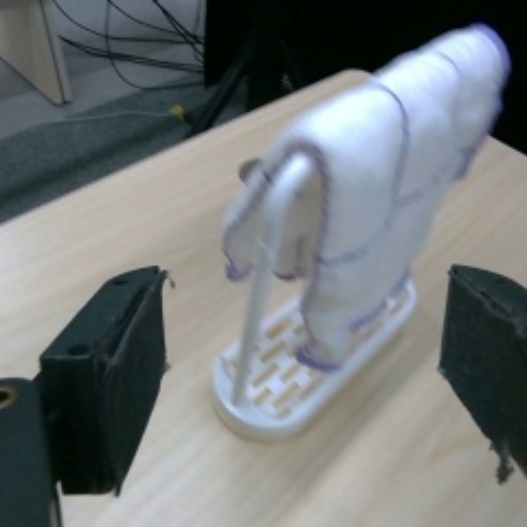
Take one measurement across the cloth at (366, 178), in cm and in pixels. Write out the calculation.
Actual span ≈ 14.3 cm
Edges: (288, 277), (487, 28)
Apparent span = √((487 - 288)² + (277 - 28)²) = 319 px
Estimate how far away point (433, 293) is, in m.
0.373
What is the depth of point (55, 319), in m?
0.322
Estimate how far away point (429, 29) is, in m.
1.017
